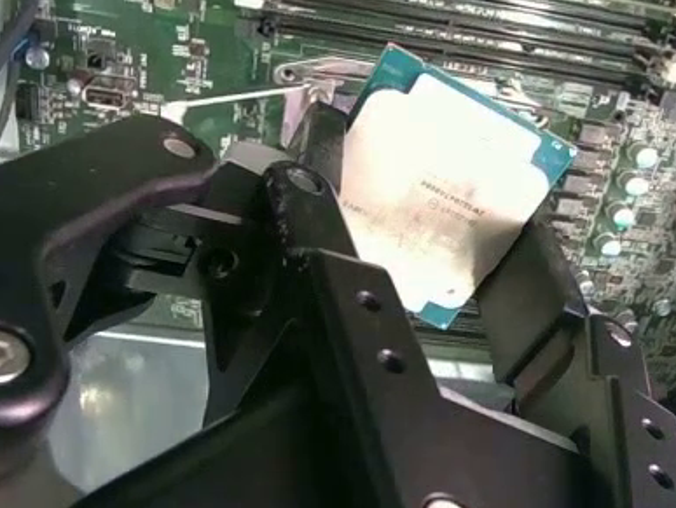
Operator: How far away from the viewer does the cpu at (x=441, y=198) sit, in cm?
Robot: 13.9 cm
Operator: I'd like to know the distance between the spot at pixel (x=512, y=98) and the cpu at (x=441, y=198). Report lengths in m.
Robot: 0.130 m
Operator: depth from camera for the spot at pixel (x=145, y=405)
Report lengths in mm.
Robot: 269 mm
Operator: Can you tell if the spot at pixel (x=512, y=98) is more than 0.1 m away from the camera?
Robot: yes
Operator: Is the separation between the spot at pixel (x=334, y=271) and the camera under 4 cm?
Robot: no
